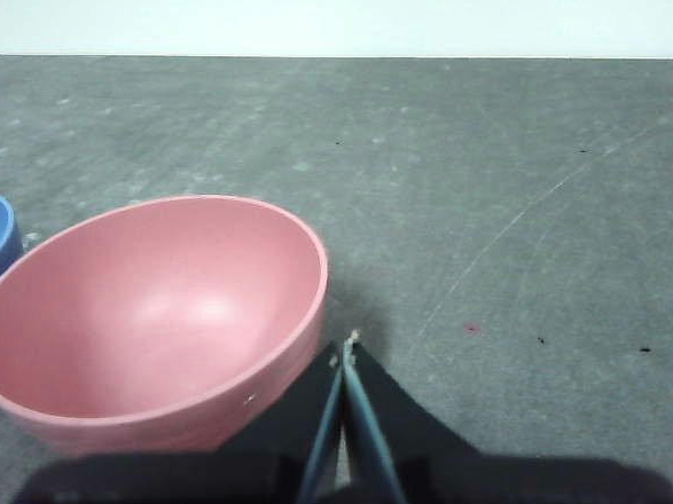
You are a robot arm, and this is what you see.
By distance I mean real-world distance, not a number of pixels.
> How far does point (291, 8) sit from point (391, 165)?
Estimated: 0.395 metres.
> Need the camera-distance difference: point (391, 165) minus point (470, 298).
I'd say 0.150 metres.
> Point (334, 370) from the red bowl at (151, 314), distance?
Close to 0.189 metres.
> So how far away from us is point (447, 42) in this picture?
Approximately 0.719 metres.
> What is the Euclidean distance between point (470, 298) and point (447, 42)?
Roughly 0.518 metres.
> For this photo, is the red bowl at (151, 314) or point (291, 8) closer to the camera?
The red bowl at (151, 314) is nearer.
